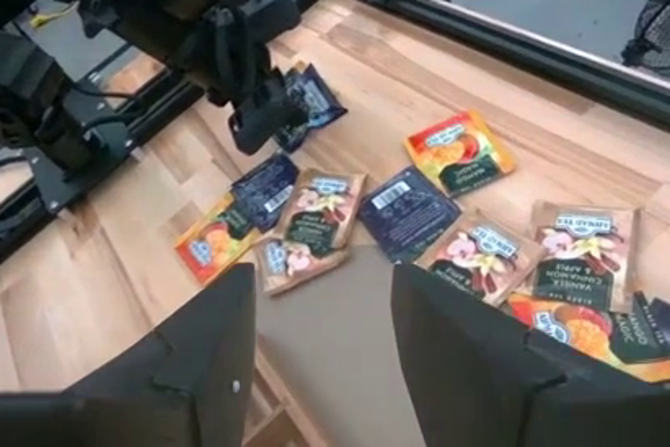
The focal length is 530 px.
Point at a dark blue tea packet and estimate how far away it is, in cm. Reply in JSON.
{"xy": [408, 211], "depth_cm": 41.4}
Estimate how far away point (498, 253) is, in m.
0.363
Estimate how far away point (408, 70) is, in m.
0.512
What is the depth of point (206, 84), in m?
0.443
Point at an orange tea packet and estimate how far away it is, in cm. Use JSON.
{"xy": [220, 235], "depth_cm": 48.5}
